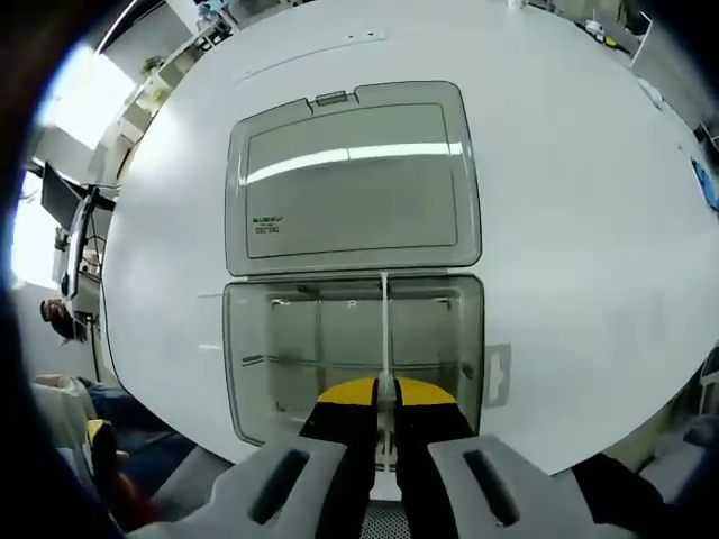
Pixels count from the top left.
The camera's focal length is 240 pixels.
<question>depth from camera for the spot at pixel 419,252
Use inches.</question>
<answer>5 in</answer>
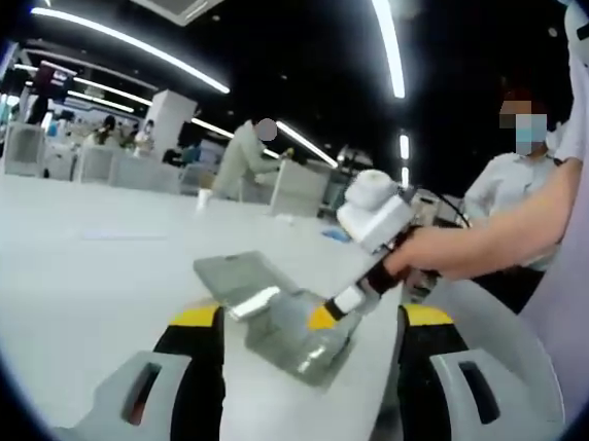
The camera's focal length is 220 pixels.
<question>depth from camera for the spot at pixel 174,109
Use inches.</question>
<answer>167 in</answer>
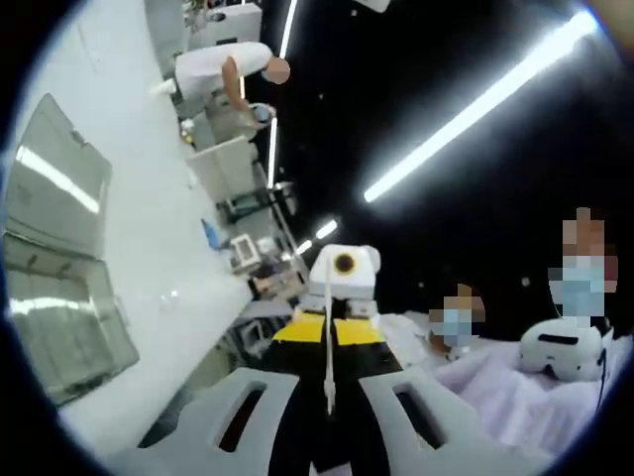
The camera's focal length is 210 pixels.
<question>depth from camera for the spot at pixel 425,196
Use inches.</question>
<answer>101 in</answer>
